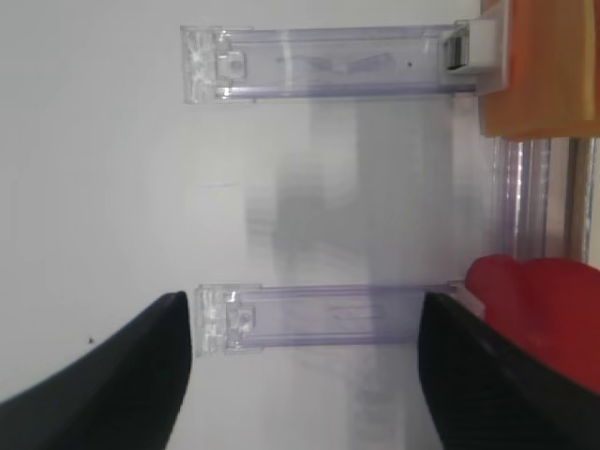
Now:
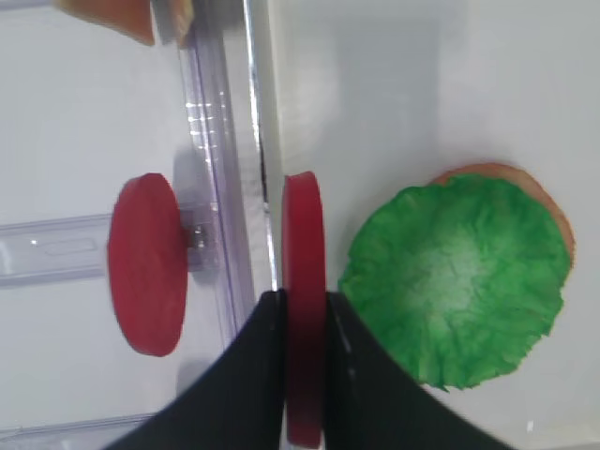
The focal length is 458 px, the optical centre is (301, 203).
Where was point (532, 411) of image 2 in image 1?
out of view
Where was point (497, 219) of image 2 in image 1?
out of view
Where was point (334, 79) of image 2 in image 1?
out of view
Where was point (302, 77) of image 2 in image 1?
out of view
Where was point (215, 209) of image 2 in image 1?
hidden
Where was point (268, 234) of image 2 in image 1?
hidden
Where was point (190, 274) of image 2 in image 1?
hidden
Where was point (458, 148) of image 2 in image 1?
out of view
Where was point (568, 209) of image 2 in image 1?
out of view
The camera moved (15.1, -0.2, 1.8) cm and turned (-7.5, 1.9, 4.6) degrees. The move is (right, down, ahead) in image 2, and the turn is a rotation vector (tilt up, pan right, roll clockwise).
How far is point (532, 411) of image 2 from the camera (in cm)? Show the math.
Same point in image 1: out of view, so can't triangulate
Estimated depth ≈ 28.6 cm
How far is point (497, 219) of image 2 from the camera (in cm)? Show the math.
Same point in image 1: out of view, so can't triangulate
Estimated depth ≈ 22.9 cm
